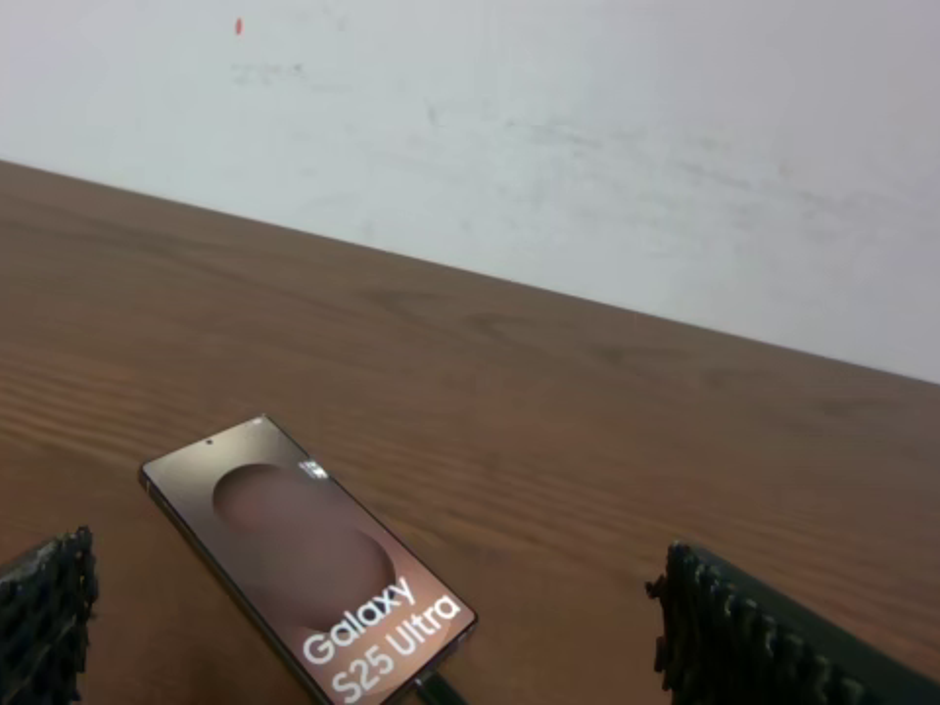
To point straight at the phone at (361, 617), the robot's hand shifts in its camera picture down.
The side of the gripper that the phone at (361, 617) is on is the left.
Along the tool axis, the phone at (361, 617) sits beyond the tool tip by 12.1 centimeters.
